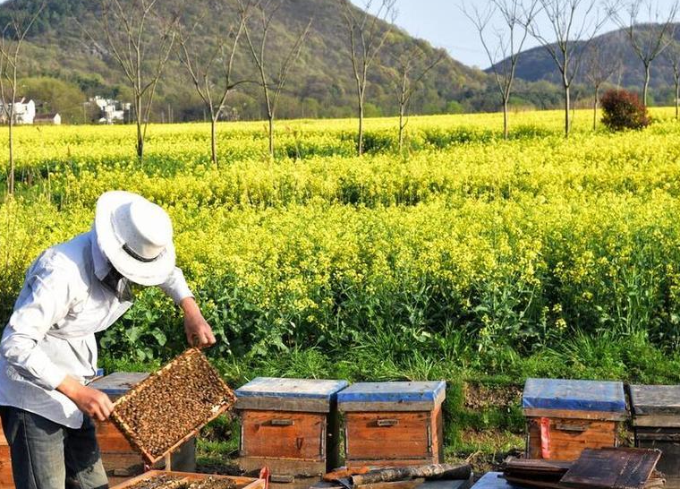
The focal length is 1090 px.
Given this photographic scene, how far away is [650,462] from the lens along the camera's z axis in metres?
4.58

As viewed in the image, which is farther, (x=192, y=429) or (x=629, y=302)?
(x=629, y=302)

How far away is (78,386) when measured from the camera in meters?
4.47

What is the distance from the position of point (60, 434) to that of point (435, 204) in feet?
35.8

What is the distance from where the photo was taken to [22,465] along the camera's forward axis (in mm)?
4691

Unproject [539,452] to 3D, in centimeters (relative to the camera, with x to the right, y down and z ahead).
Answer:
(116, 122, 641)

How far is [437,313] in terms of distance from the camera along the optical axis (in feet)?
31.8

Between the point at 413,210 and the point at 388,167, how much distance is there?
6.71 m

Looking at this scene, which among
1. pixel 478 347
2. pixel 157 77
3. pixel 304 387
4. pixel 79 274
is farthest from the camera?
pixel 157 77

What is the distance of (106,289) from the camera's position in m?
4.76

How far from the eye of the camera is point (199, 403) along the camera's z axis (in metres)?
5.02

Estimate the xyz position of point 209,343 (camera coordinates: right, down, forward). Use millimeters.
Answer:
(-628, 477, 5225)

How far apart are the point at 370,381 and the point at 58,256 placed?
4669 mm

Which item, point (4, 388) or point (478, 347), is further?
point (478, 347)

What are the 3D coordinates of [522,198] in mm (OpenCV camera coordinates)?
(2616, -659, 15729)

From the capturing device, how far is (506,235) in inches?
431

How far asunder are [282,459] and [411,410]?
2.95ft

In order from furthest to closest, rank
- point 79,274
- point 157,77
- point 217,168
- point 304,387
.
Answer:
point 157,77
point 217,168
point 304,387
point 79,274

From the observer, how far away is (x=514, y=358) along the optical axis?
356 inches

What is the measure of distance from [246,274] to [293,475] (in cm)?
343

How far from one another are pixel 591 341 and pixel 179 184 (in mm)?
13150

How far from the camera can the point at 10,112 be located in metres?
26.3

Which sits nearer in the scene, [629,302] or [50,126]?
[629,302]
